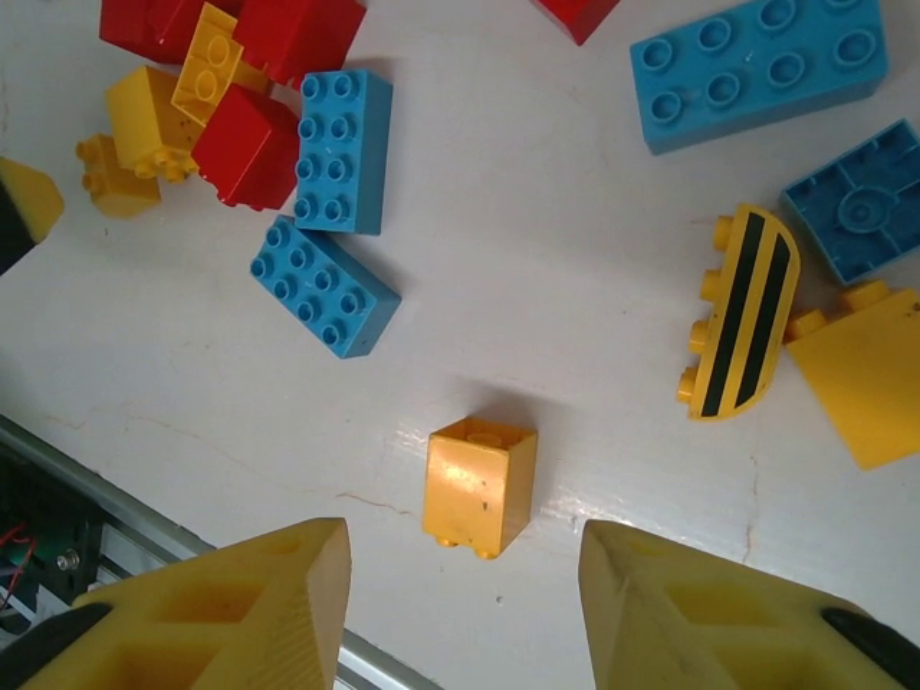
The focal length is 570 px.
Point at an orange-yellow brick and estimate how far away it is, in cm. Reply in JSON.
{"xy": [482, 488], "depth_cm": 19.7}
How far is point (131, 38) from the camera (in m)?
0.26
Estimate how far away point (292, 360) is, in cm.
27.2
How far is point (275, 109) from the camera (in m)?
0.24
